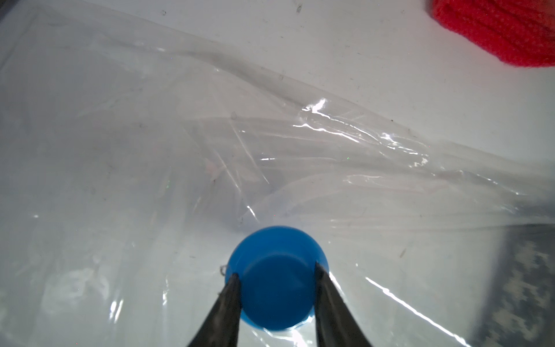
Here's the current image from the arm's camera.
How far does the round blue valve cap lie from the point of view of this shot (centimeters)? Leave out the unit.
8.5
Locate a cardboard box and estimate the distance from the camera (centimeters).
No cardboard box visible.
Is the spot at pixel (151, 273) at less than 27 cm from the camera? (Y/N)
Y.
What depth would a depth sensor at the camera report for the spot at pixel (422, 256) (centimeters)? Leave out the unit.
15.8
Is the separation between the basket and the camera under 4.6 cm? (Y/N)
Can't see any basket.
